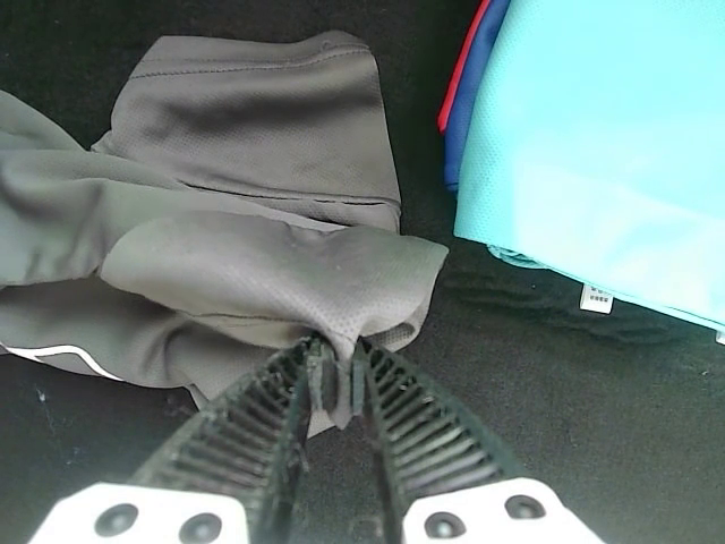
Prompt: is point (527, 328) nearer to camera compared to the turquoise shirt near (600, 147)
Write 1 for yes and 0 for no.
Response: 0

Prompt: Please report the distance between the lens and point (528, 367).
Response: ~0.255 metres

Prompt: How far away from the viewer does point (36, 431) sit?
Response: ~0.247 metres

